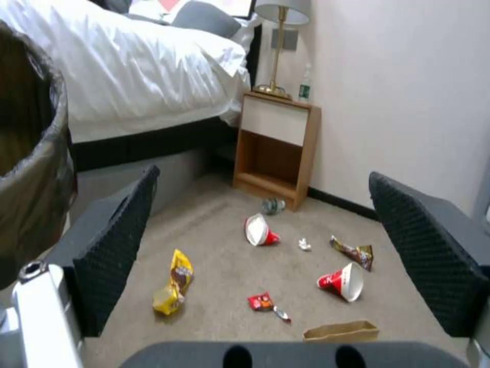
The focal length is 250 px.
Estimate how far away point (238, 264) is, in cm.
84.3
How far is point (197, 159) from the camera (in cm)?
139.8
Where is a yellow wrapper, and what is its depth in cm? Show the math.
Position in the image: (167, 298)
Opposite edges: (161, 312), (187, 258)
Size in pixels = √((187 - 161)² + (312 - 258)²) = 60 px
True size ≈ 15.8 cm
Distance = focal length × true size / size in pixels = 250 × 15.8 / 60 = 65.8 cm
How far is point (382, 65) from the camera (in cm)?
128.8
